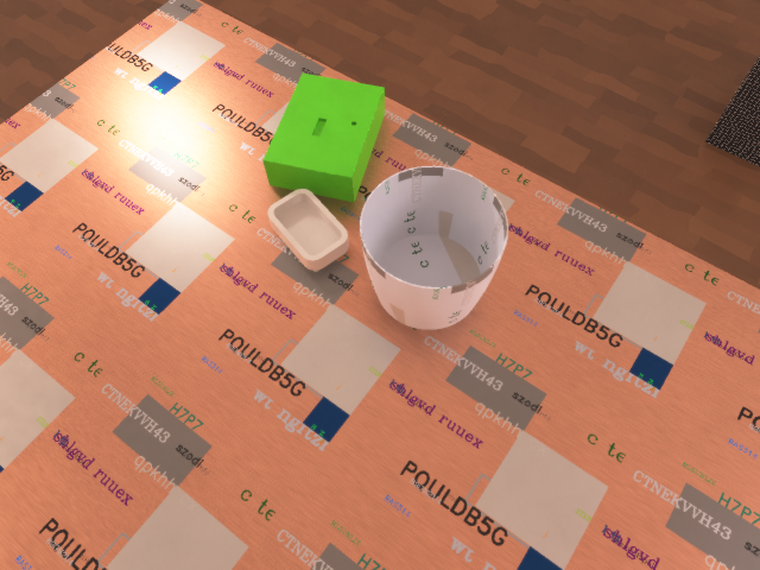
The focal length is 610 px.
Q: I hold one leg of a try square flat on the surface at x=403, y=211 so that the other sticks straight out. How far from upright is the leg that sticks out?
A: 83°.
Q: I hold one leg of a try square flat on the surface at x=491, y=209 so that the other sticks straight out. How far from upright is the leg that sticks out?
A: 87°.
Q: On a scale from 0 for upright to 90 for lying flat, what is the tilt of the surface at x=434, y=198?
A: 6°.
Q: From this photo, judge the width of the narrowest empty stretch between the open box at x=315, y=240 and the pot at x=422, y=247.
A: 1.3 in.
